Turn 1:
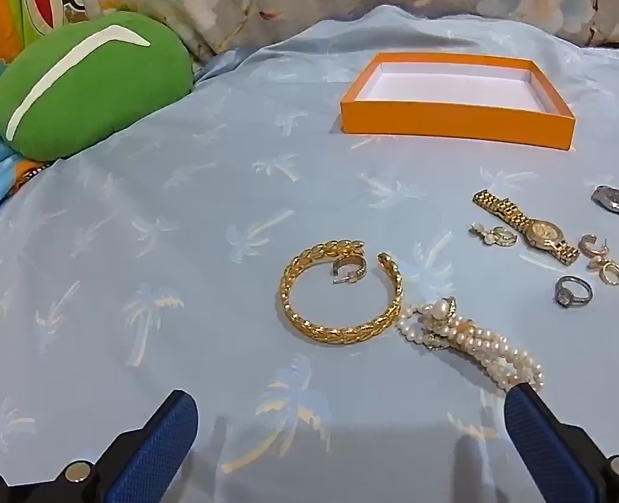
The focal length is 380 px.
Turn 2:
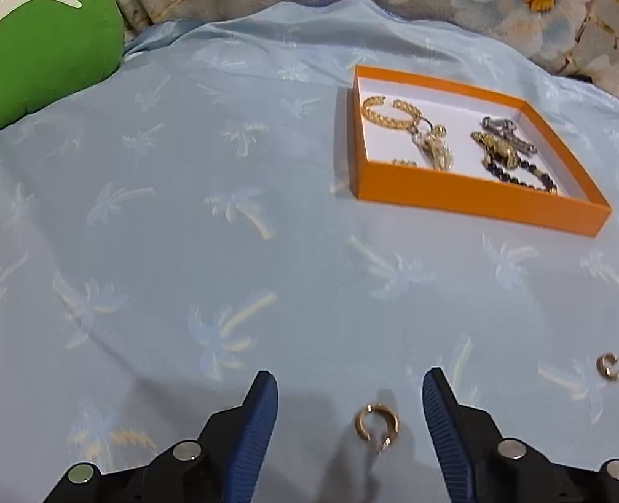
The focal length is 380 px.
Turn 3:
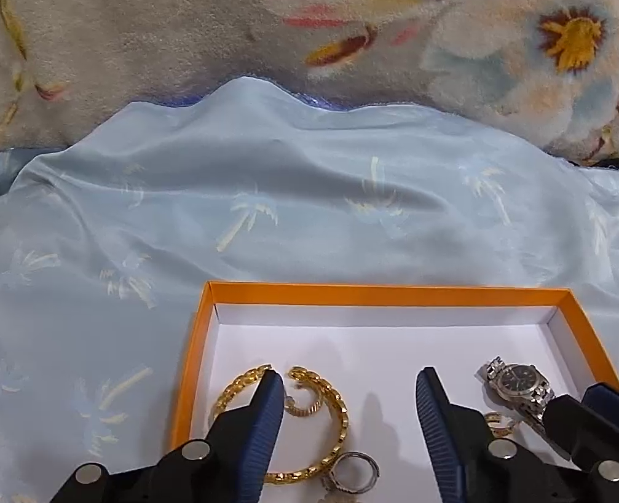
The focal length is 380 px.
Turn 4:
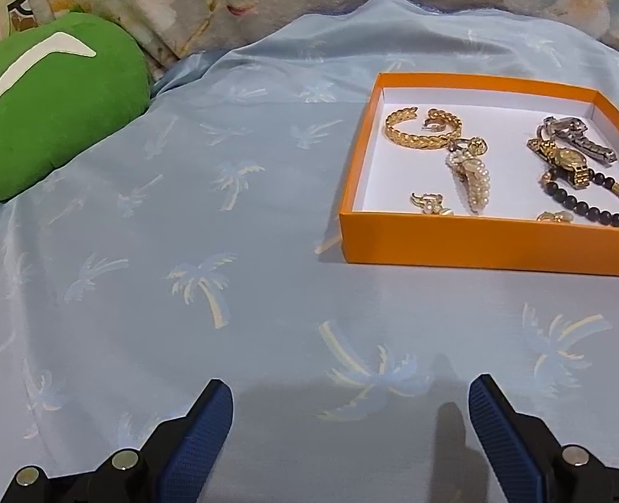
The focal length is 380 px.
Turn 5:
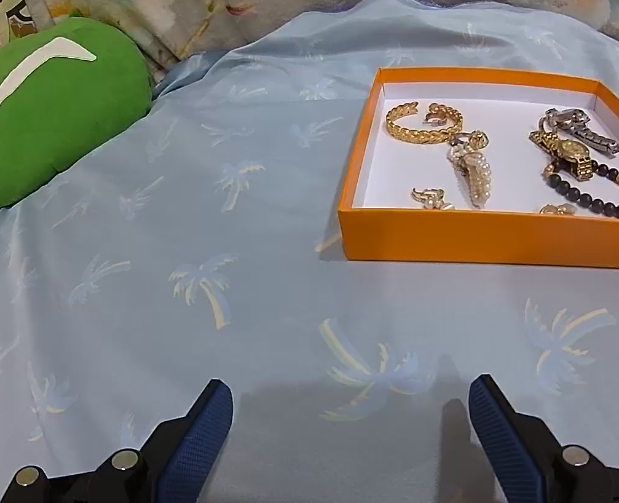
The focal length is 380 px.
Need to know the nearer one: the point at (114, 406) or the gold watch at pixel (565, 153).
the point at (114, 406)

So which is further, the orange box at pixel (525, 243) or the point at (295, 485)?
the orange box at pixel (525, 243)

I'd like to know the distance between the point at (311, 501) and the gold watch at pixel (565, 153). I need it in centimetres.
about 24.3 cm

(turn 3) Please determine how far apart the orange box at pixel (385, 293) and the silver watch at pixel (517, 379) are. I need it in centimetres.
about 8.2 cm

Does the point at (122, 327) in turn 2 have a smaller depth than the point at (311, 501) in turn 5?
nope

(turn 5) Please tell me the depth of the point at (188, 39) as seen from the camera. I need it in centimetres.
about 47.4 cm

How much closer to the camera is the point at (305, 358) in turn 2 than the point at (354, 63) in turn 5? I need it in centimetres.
20.9 cm

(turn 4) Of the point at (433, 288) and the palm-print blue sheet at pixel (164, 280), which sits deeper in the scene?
the palm-print blue sheet at pixel (164, 280)

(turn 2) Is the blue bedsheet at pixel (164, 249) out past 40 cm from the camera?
nope

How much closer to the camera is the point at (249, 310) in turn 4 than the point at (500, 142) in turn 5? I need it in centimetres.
6.5 cm

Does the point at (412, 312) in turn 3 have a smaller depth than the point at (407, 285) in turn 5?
nope

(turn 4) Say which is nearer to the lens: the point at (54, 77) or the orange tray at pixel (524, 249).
the orange tray at pixel (524, 249)

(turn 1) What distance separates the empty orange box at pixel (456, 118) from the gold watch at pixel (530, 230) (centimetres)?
about 14.1 cm

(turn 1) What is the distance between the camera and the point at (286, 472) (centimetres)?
about 12.1 cm

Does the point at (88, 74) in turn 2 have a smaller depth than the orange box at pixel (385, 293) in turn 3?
nope

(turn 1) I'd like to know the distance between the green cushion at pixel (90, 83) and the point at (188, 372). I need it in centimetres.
about 52.5 cm

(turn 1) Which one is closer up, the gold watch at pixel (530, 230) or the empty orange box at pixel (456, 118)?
the gold watch

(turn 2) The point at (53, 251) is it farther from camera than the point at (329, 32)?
nope

